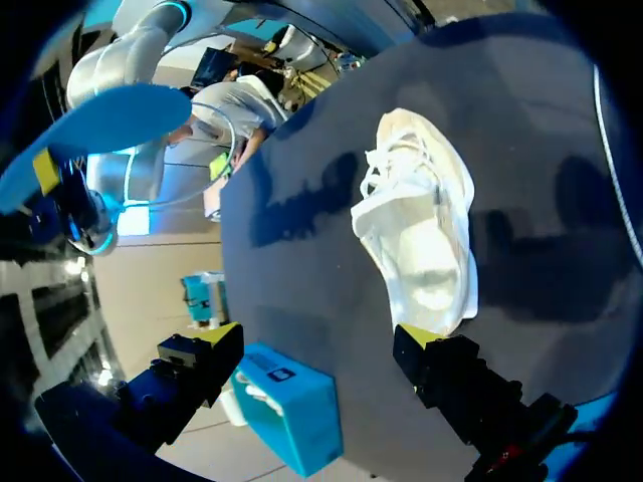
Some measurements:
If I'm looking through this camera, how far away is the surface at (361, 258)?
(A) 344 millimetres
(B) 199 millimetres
A
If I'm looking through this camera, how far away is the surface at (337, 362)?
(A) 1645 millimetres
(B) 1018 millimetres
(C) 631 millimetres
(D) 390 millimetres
D
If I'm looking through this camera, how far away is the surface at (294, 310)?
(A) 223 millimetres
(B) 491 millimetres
B
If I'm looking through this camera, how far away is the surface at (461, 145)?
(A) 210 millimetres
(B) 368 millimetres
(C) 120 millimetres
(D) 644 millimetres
A
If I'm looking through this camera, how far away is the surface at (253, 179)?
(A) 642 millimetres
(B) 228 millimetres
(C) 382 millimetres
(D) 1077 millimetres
A
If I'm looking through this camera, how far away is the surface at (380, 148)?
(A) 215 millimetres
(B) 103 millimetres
A
